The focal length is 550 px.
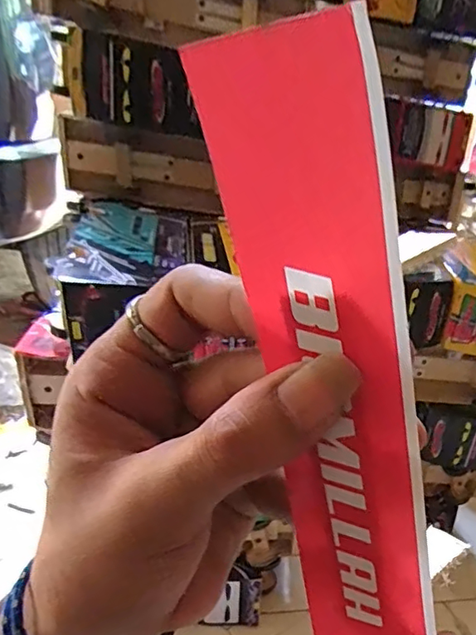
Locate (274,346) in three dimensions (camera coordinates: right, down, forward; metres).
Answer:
(0.011, 0.009, 0.145)

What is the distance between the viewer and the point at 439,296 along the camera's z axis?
2.554 ft

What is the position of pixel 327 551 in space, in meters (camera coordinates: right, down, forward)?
(0.028, 0.073, 0.159)

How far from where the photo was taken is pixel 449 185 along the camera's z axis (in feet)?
3.806

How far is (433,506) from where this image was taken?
0.940 metres

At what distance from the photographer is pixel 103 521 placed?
15.5 cm

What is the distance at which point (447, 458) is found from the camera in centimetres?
86.4

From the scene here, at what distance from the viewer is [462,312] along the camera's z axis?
0.793m

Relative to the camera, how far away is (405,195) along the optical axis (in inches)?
45.33

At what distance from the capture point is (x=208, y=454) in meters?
0.137

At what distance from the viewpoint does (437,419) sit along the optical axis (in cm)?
86.4

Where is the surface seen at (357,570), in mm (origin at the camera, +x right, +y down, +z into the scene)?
(36, 78, 153)
